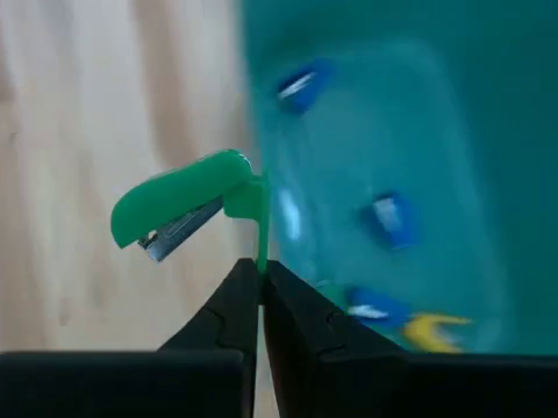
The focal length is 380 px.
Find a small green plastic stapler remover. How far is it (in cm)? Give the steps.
Position in the image: (162, 210)
Edge pixels: (122, 197), (269, 214)
Size in the image = √((269 - 122)² + (214 - 197)²) = 148 px
True size ≈ 4.0 cm
Depth = focal length × true size / size in the image = 380 × 4.0 / 148 = 10.3 cm
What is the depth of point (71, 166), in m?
0.262
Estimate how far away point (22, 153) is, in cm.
26.1
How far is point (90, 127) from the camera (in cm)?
26.5
